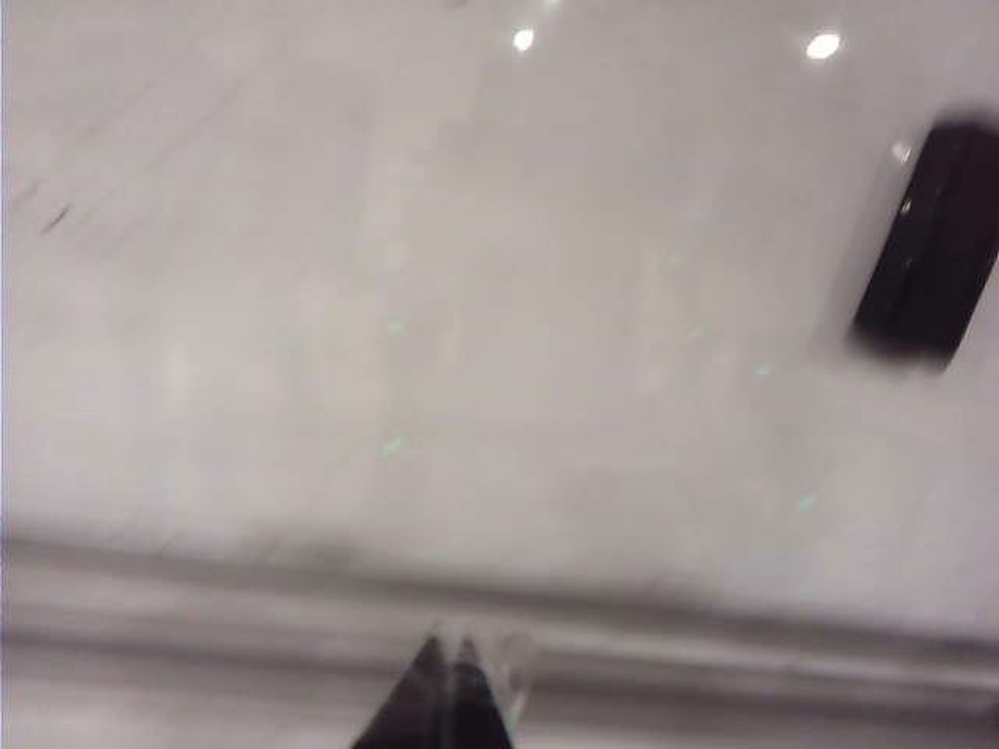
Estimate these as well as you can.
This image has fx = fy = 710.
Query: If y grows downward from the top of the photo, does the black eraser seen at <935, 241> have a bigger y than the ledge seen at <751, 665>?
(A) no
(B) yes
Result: (A)
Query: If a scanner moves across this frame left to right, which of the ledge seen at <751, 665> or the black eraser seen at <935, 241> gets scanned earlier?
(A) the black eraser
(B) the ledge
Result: (B)
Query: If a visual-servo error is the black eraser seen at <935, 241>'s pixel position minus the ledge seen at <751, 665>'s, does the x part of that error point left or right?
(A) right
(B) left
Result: (A)
